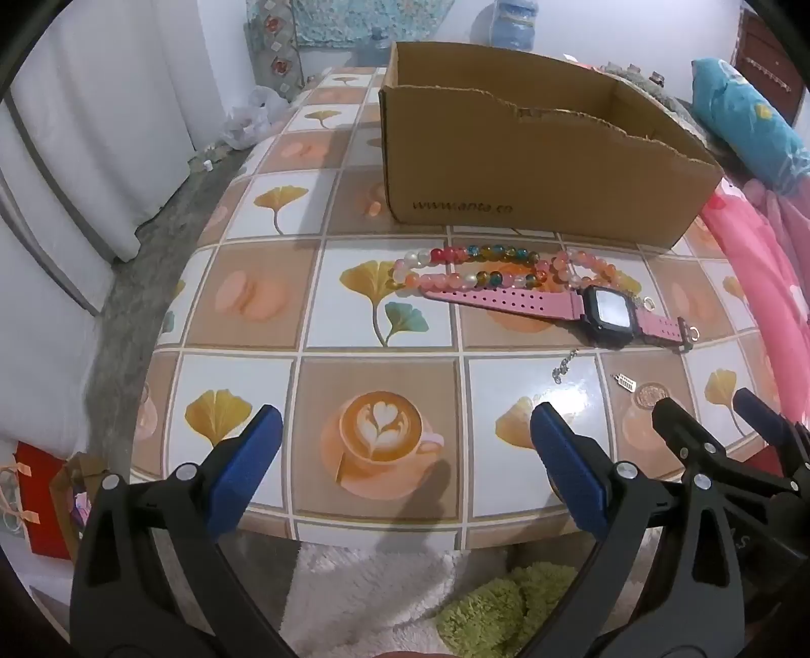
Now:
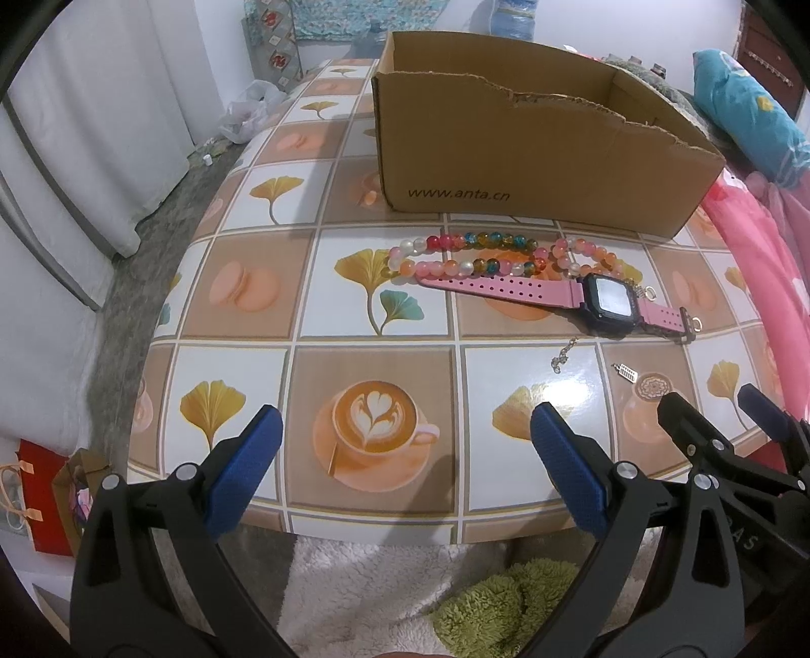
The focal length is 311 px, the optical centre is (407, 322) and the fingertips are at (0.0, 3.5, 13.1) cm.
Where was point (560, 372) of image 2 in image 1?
[561, 383]
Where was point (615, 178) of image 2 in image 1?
[615, 192]
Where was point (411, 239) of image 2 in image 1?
[415, 251]
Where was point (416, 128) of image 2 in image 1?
[421, 143]
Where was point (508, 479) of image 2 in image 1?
[510, 486]
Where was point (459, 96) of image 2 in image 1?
[464, 112]
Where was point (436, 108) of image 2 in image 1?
[441, 124]
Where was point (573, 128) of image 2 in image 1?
[575, 144]
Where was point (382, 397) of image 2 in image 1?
[388, 407]
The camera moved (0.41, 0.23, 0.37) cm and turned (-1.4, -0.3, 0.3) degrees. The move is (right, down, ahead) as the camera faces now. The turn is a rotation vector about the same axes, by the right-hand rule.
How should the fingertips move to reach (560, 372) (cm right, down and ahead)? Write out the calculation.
Same point in image 1: (561, 383)
Lens distortion: too large to triangulate
Depth by eye ~ 16.8 cm
Right of the camera ~ 9.1 cm
Down from the camera ~ 3.0 cm
From the fingertips = (right, down, depth) - fingertips = (9.1, 3.0, 16.8) - (0.0, 3.5, 13.1) = (9.1, -0.5, 3.7) cm
If I closed now, would that point be between the fingertips? no
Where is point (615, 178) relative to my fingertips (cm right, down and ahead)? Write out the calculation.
Same point in image 1: (615, 192)
Lens distortion: too large to triangulate
Depth by eye ~ 18.0 cm
Right of the camera ~ 15.9 cm
Down from the camera ~ -11.0 cm
From the fingertips = (right, down, depth) - fingertips = (15.9, -11.0, 18.0) - (0.0, 3.5, 13.1) = (15.9, -14.5, 4.9) cm
If I closed now, would that point be between the fingertips? no
